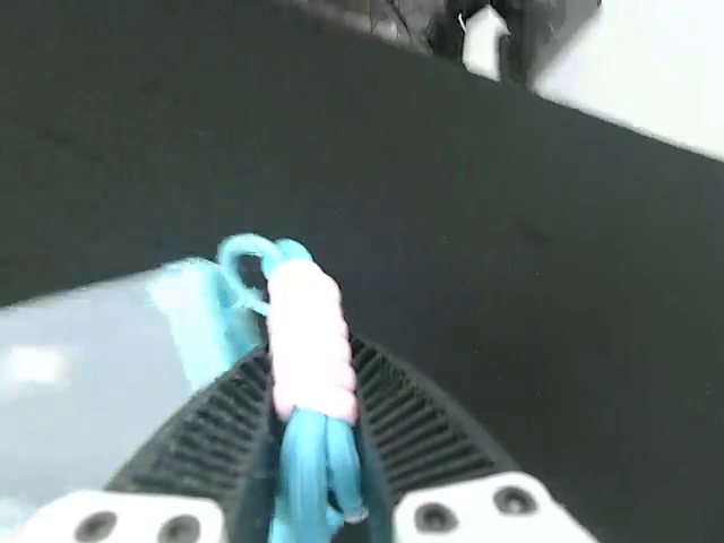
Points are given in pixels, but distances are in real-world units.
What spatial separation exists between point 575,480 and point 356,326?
5.51 inches

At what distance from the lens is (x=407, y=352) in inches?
10.67

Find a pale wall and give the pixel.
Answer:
[634, 68]

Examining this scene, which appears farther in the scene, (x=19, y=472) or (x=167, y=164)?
(x=167, y=164)

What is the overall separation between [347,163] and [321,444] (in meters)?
0.218

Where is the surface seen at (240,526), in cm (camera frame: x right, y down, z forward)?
(-1.8, 4.1, 8.1)

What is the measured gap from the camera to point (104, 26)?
29.1 centimetres

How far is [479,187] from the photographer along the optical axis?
1.026 ft

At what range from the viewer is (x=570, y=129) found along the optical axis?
1.123 ft

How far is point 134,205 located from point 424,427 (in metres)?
0.217

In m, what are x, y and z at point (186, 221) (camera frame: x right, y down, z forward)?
(-0.087, -0.024, 0.266)

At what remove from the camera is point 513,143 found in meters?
0.328

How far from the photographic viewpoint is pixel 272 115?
0.297 meters

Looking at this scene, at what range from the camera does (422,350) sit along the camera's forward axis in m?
0.273

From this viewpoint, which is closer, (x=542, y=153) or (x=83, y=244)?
(x=83, y=244)

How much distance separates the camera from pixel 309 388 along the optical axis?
108mm

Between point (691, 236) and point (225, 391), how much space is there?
1.114ft
